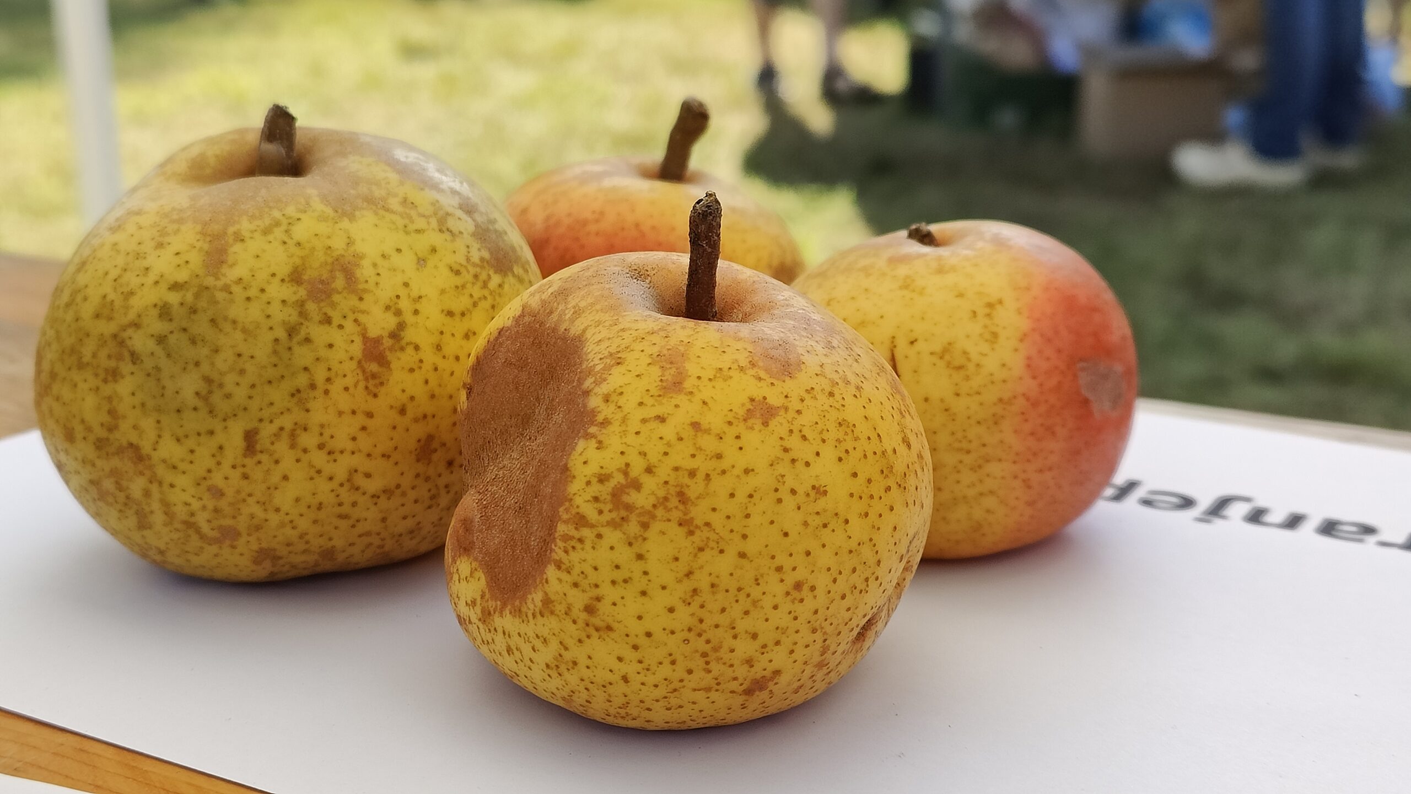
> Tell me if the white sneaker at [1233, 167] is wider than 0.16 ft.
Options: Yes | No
Yes
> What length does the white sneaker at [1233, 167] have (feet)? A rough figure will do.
1 ft.
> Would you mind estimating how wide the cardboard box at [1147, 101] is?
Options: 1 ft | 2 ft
1 ft
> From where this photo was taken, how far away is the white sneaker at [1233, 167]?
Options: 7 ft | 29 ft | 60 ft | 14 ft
14 ft
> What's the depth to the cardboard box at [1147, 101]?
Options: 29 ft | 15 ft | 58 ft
15 ft
